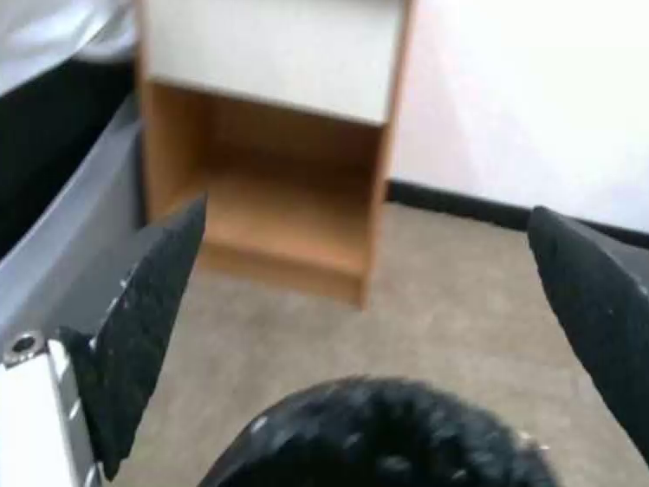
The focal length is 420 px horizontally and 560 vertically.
Between the point at column 55, row 31 and the point at column 336, row 104, which is nearer the lens?

The point at column 55, row 31.

Between the point at column 118, row 83 and the point at column 280, row 175, which is nearer the lens?

The point at column 118, row 83.

Between the point at column 551, row 380 and the point at column 231, row 172, which is nearer the lens?

The point at column 551, row 380.

What is the depth value of the point at column 180, row 152?

31.1 inches.

How far are the point at column 336, row 104 and the point at column 55, row 31 from each other?

13.8 inches.

